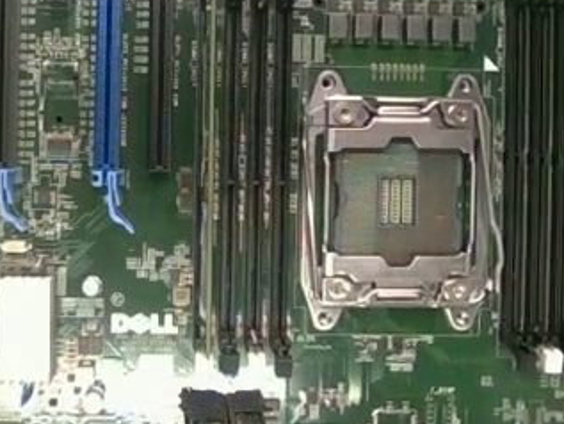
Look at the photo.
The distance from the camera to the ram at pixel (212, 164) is 0.28 m.
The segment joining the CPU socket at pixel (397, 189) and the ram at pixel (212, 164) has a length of 0.08 m.
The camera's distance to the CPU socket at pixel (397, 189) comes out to 0.29 m.
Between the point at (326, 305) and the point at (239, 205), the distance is 0.05 m.
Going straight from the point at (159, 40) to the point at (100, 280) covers 0.10 m.
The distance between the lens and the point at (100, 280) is 0.28 m.
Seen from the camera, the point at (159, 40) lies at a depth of 0.27 m.
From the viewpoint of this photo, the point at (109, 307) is 0.28 m away.
